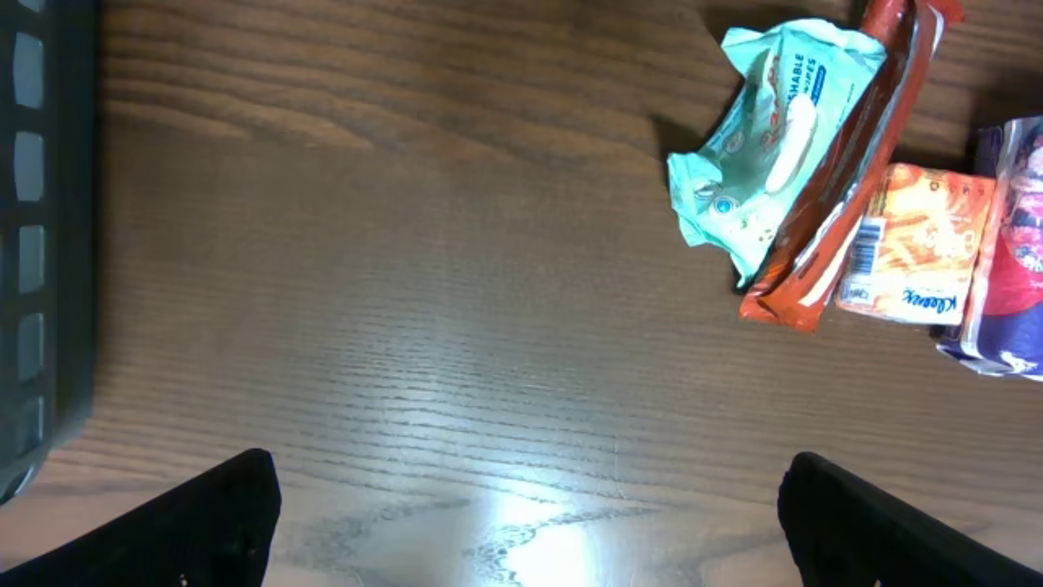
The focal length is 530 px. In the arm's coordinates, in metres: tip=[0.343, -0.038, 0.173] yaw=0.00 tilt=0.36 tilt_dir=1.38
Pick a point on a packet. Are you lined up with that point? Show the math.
Packet: pixel (918, 237)
Where the gripper would land: (499, 323)
Offset right in the picture ≈ 0.199 m
Offset up in the picture ≈ 0.048 m
Picture right, in the arm's axes = (cos(yaw), sin(yaw)) = (cos(0.00), sin(0.00)) = (1.000, 0.000)
Picture up, in the arm's axes = (-sin(yaw), cos(yaw)) = (0.000, 1.000)
Move = offset right · picture right + offset up · picture up = 0.199 · (1.000, 0.000) + 0.048 · (0.000, 1.000) = (0.199, 0.048) m
Goal = tip + move = (0.343, -0.038) + (0.199, 0.048) = (0.542, 0.010) m
Length of the move = √(0.199² + 0.048²) = 0.205 m
Lined up (within 0.02 m)? 0.205 ≥ 0.02, so no
